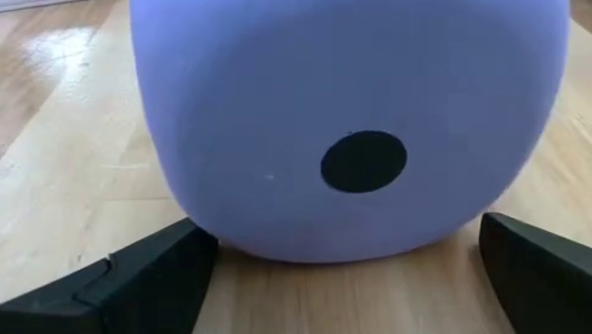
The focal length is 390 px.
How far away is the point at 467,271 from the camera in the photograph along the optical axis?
108 millimetres

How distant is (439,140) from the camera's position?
7.3 centimetres

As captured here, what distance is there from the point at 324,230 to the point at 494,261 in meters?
0.046

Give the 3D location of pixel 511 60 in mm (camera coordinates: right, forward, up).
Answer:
(36, 63, 18)

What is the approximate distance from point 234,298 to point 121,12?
0.731ft

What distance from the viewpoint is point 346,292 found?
0.347 ft

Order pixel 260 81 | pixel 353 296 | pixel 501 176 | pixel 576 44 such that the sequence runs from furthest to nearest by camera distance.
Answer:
pixel 576 44 > pixel 353 296 > pixel 501 176 > pixel 260 81

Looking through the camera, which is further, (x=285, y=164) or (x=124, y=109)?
(x=124, y=109)

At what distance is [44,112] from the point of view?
17.6cm

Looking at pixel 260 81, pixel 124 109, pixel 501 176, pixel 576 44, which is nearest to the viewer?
pixel 260 81

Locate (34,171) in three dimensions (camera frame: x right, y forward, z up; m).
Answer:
(-0.095, 0.147, -0.002)

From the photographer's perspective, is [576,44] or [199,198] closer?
[199,198]

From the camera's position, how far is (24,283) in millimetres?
113

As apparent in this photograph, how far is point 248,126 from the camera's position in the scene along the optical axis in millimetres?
66

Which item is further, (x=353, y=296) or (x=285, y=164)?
(x=353, y=296)

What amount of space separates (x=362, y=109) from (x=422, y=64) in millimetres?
12

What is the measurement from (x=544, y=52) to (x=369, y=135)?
3.2 centimetres

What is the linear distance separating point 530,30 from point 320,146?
0.128 ft

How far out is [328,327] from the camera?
0.099 metres

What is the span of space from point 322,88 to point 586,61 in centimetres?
19.0

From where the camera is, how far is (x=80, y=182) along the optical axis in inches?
5.57

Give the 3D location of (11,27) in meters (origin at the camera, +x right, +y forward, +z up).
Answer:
(-0.171, 0.243, 0.084)

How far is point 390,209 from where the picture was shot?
87mm
